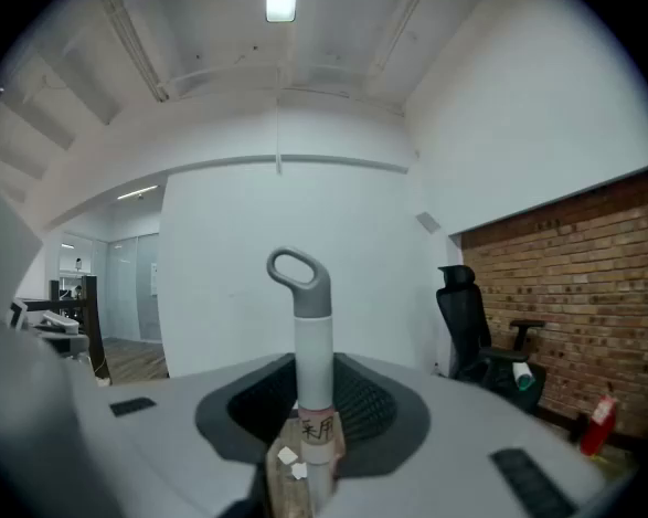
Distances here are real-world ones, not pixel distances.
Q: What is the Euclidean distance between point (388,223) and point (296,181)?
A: 2.7 ft
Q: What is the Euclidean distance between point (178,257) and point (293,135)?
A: 4.5 ft
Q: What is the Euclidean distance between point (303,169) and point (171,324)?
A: 5.2 ft
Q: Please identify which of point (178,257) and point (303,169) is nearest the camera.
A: point (178,257)
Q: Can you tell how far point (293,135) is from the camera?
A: 4.1 ft
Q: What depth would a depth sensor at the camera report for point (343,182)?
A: 4.4 ft
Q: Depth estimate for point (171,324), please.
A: 3.0 ft
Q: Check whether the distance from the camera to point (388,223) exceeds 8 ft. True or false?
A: false
